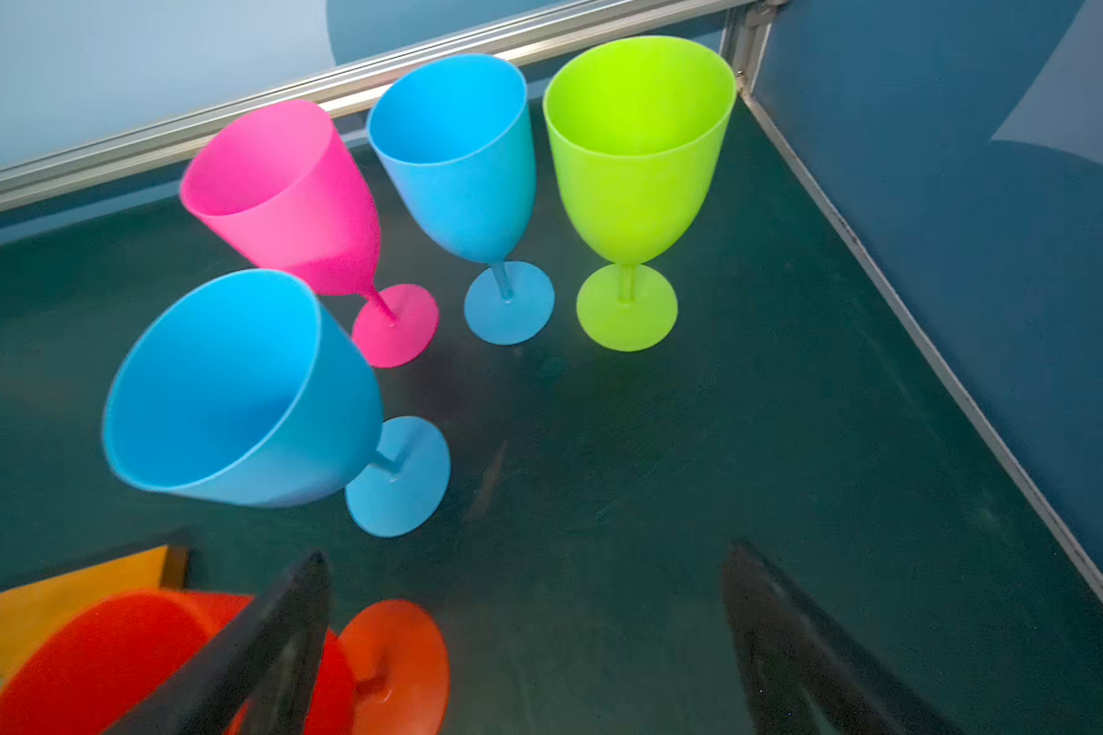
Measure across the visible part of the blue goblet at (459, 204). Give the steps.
Physical size ≈ 17.9 cm
Edges: (440, 60), (477, 335)
Apparent size = √((477 - 440)² + (335 - 60)²) = 277 px
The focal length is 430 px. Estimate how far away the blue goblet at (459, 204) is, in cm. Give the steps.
Distance = focal length × physical size / apparent size = 430 × 17.9 / 277 = 27.8 cm
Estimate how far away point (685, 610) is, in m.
0.23
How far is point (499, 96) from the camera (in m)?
0.24
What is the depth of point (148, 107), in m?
0.45
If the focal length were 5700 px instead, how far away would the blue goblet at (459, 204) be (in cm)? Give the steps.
Distance = focal length × physical size / apparent size = 5700 × 17.9 / 277 = 368.3 cm
